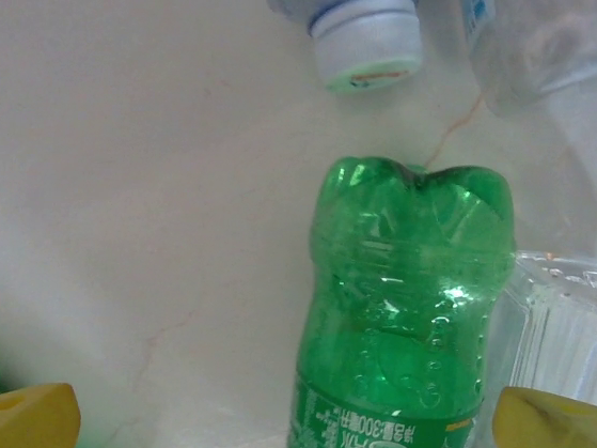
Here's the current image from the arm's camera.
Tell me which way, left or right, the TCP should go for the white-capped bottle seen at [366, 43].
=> right
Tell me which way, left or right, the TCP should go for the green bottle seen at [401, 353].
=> right
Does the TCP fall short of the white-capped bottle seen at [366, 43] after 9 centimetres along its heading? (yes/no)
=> No.
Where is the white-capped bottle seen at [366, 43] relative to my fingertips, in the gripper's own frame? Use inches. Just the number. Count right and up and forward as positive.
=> [0.9, 2.9, 2.5]
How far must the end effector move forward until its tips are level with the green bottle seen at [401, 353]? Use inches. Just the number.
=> 0.9
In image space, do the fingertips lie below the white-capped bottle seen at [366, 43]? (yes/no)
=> Yes.
